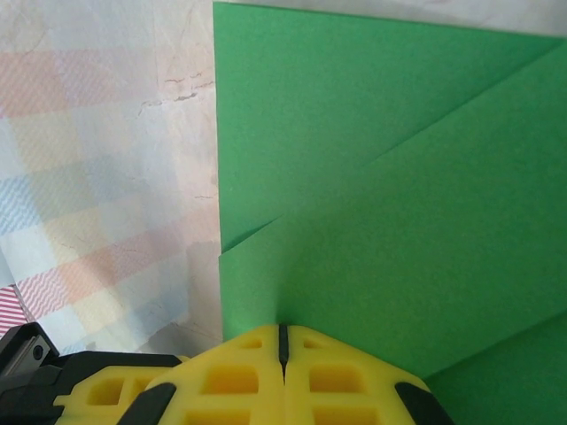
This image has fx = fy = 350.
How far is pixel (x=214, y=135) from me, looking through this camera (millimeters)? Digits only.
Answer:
86
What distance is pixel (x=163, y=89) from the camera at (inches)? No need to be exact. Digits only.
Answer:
4
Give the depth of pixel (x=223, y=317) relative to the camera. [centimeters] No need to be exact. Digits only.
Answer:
11
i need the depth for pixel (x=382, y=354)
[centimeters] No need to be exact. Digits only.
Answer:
7
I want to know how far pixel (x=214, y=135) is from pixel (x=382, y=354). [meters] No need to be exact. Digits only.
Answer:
0.06
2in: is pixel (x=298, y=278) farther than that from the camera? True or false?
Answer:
True.
